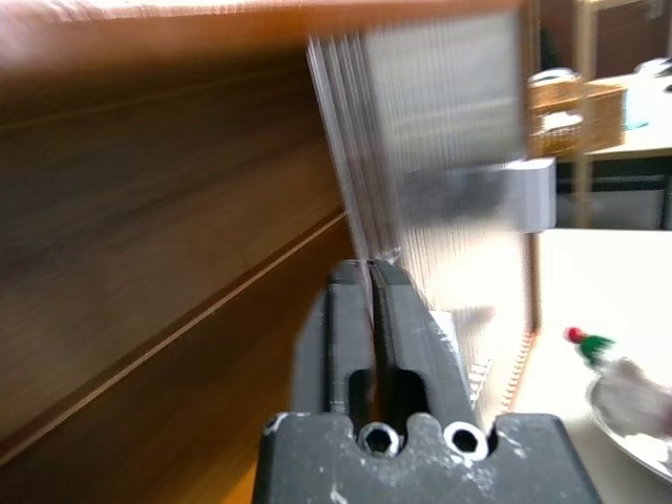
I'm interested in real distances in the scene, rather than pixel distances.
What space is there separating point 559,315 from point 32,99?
502 millimetres

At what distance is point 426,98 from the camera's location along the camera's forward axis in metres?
0.17

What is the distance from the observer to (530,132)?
31.6 centimetres

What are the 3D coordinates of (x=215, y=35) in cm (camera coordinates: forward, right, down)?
(11.1, -3.3, -6.0)

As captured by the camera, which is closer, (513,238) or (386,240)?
(386,240)

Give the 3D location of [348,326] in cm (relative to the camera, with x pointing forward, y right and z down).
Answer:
(7.9, 0.2, 1.4)

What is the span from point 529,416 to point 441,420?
1.3cm

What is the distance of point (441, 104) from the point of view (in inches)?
7.31

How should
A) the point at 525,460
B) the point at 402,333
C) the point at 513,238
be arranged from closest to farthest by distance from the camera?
the point at 525,460 < the point at 402,333 < the point at 513,238

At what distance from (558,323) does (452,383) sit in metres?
0.45

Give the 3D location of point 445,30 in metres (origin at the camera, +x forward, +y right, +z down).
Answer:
(0.183, 0.049, -0.101)

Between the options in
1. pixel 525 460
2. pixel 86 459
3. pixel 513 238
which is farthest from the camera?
pixel 513 238

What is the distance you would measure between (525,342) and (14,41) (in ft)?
1.39

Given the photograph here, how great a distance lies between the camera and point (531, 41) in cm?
32.0

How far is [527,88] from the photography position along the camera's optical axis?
0.30m

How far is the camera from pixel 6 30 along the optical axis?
0.07m

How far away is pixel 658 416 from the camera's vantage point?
27.2cm

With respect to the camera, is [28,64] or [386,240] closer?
[28,64]

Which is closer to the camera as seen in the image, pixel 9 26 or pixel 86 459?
pixel 9 26

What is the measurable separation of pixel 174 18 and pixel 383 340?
86mm

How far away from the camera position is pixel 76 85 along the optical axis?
0.11 meters

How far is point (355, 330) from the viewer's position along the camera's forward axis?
0.08m

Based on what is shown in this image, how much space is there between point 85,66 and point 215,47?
1.43 inches
